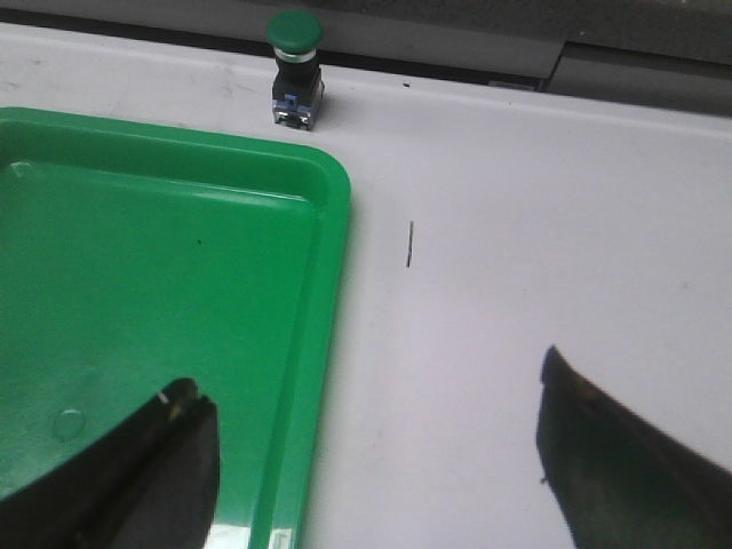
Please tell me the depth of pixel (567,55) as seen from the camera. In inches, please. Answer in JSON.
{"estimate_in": 18.0}

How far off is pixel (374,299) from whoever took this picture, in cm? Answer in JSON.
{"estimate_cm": 35.9}

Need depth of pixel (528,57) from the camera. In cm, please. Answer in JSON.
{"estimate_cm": 46.2}

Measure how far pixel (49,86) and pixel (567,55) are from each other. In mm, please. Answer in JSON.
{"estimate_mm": 405}

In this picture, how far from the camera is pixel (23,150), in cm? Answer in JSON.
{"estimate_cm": 38.5}

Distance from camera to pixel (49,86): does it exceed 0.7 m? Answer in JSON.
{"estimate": false}

